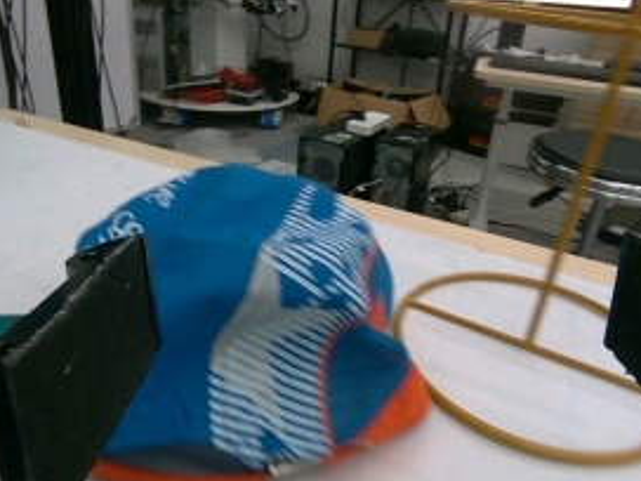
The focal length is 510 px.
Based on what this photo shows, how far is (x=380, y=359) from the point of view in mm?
208

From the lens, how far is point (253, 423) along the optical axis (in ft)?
0.601

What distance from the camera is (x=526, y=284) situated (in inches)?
14.23

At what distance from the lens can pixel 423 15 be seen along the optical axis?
10.158 ft

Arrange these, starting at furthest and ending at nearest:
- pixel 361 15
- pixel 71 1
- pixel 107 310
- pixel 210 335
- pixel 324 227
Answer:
pixel 361 15, pixel 71 1, pixel 324 227, pixel 210 335, pixel 107 310

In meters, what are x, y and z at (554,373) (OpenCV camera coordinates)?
(0.129, 0.073, 0.280)

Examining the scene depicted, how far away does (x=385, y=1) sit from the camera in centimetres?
318.3

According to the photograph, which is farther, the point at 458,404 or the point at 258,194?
the point at 458,404

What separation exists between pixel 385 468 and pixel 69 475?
0.578 feet

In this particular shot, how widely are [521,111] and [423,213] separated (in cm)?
99.8

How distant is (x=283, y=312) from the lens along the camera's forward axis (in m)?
0.181

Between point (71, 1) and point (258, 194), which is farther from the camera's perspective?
point (71, 1)

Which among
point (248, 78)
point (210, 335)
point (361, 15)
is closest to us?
point (210, 335)

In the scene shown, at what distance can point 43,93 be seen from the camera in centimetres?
196.8

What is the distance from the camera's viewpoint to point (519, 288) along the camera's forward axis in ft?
1.172

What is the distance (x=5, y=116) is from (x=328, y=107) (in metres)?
2.147

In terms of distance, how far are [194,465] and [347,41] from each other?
316.5 cm

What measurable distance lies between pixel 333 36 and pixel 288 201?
313.3 centimetres

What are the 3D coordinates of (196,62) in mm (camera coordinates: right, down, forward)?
(-740, -1067, 3067)

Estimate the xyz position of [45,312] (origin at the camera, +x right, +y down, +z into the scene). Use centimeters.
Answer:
(-3.5, 0.9, 6.5)

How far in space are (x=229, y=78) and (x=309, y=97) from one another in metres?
0.591

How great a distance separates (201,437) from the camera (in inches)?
6.81

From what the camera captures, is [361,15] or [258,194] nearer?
[258,194]
